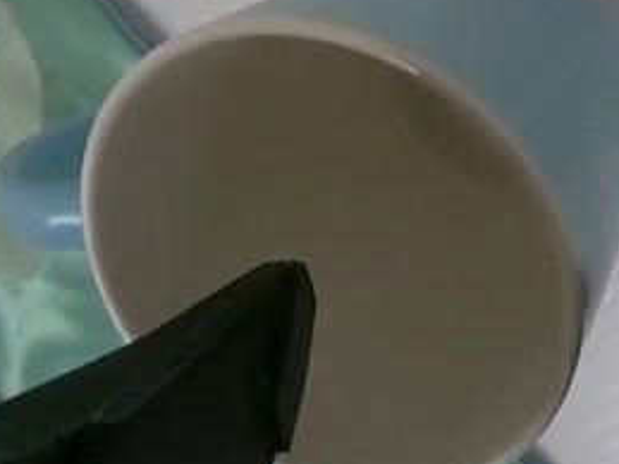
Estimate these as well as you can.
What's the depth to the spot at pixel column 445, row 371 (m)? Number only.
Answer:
0.169
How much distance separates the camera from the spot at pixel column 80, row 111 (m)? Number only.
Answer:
0.283
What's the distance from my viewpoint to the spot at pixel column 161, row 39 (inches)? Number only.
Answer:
10.4
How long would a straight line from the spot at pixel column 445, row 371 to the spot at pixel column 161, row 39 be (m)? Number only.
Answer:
0.138
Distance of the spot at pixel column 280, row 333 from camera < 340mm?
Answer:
yes
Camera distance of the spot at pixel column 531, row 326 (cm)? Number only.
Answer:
16.4
